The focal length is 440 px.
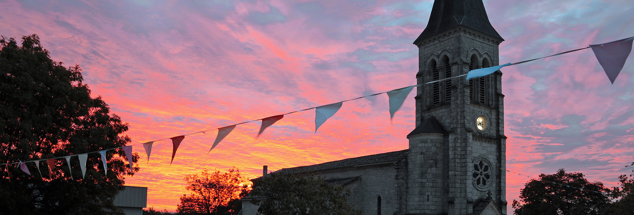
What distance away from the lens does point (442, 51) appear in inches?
1199

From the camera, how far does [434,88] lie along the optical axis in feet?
103

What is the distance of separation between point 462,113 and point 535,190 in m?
25.0

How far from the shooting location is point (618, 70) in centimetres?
854

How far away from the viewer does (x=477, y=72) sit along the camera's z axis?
9.99 meters

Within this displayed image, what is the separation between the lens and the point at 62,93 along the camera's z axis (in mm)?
21750

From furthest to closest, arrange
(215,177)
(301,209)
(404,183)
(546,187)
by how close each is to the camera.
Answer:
(215,177) → (546,187) → (404,183) → (301,209)

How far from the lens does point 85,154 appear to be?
16.8 meters

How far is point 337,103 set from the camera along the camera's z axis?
1139 cm

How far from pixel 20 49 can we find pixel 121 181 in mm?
8126

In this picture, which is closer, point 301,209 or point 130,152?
point 130,152

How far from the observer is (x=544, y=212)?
4544cm

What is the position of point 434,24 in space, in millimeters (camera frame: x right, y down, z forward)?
(8633, -6042, 32219)

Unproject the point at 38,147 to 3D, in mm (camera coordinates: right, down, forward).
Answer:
(-13330, 1886, 21000)

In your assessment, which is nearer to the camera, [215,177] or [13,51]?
[13,51]

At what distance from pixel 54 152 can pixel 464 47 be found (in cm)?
2479

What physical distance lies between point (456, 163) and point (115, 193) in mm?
20002

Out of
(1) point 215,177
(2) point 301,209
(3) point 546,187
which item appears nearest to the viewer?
(2) point 301,209

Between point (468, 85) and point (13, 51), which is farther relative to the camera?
point (468, 85)

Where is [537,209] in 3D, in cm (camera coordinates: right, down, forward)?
(2303, 1062, 4597)

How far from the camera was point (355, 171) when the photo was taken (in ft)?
111

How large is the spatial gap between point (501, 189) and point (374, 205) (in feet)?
27.9

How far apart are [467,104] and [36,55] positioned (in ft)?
81.0
